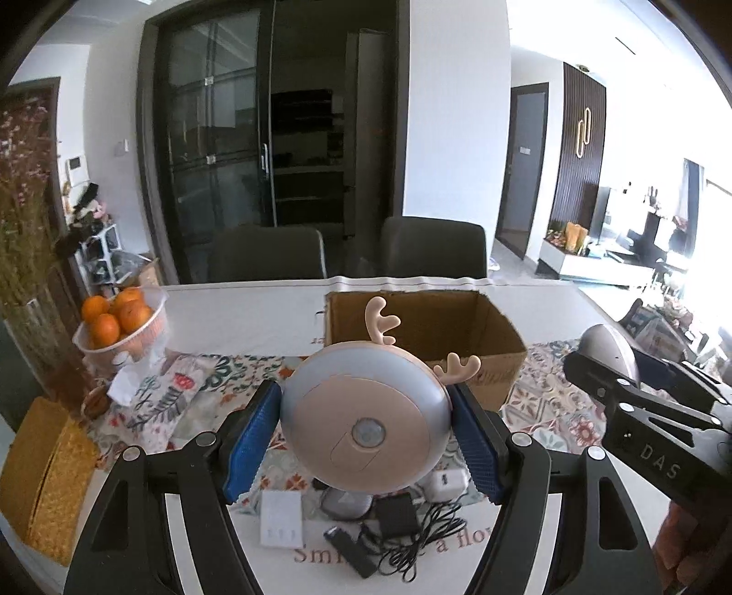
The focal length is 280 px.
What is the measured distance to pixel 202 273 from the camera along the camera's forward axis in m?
1.711

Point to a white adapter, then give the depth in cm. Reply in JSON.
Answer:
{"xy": [280, 520], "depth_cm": 24.4}

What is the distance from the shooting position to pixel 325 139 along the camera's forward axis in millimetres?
2813

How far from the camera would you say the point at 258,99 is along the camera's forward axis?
112.2cm

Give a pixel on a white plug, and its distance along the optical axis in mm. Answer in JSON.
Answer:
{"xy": [446, 483], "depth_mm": 262}

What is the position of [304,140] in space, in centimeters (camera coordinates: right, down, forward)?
(-68.6, -199.2, 279.6)

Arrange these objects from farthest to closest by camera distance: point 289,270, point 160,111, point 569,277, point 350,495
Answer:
point 569,277 → point 160,111 → point 289,270 → point 350,495

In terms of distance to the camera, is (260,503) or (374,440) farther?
(260,503)

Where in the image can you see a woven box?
(41, 472)

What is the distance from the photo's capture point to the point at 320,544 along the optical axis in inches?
9.21

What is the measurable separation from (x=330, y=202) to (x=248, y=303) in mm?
2915

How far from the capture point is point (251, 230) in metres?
0.753

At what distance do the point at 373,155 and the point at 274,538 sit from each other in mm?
1717

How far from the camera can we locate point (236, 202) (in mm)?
1467

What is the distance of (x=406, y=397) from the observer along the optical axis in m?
0.090

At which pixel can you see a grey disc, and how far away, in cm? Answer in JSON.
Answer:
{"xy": [346, 504], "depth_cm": 26.0}

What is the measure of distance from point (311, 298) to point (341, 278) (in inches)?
4.78

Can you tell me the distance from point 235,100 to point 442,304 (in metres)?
1.596

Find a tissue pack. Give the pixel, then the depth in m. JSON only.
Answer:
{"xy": [165, 394], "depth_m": 0.333}

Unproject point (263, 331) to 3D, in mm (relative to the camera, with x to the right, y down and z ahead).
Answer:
(-206, 42, 556)

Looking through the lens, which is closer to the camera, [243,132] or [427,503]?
[427,503]

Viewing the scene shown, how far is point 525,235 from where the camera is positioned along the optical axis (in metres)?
3.038

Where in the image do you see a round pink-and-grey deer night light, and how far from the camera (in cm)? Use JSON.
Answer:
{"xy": [366, 421], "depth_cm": 8.9}
